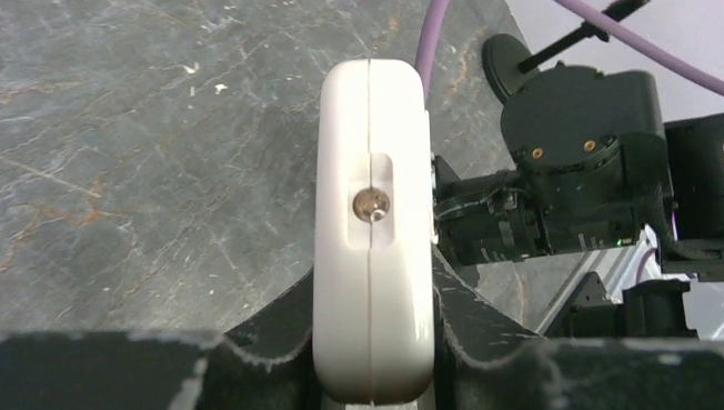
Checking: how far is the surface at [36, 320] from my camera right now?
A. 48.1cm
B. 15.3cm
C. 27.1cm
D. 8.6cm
C.
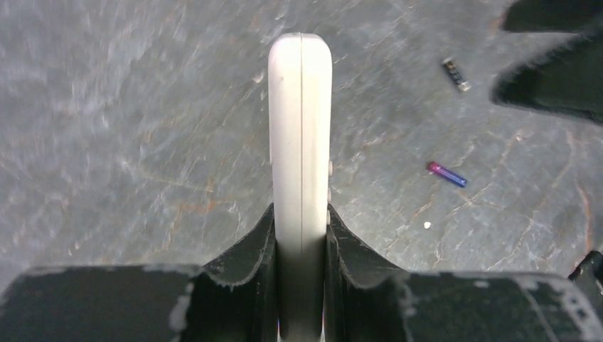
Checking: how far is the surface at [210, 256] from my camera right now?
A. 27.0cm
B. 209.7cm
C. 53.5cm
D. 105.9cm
A.
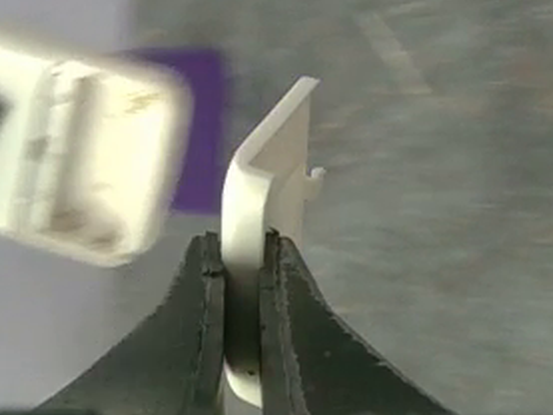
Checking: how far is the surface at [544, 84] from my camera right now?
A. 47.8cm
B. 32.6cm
B.
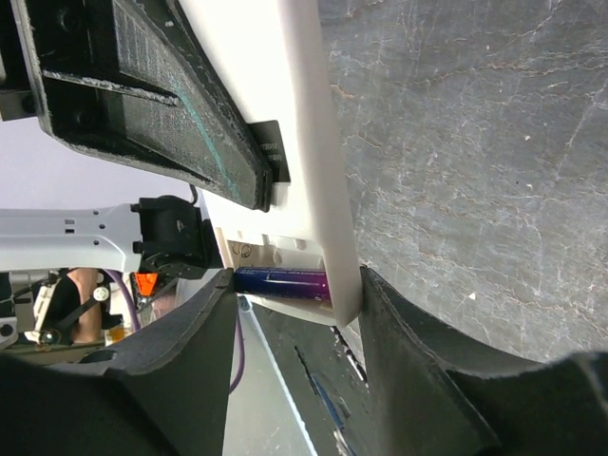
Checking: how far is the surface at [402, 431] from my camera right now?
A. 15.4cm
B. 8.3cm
B.
